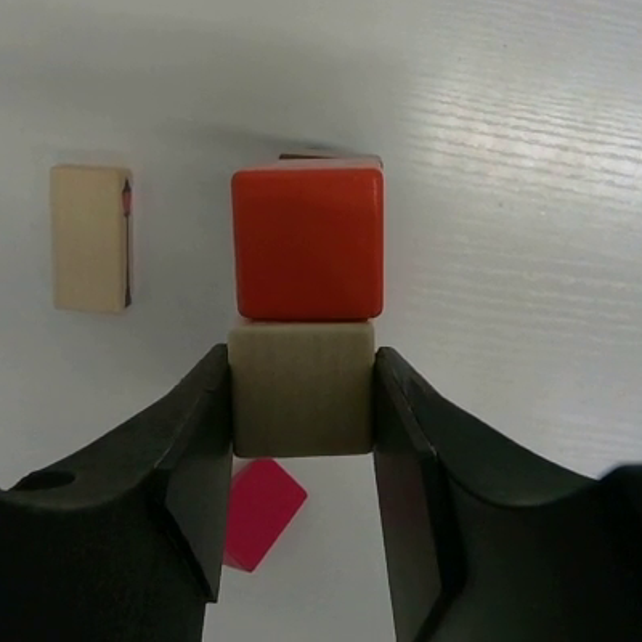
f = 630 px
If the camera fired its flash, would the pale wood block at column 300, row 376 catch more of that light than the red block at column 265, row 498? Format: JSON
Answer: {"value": "yes"}
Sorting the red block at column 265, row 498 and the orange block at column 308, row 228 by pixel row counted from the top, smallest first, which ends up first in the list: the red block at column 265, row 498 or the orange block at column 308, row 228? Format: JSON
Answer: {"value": "the orange block"}
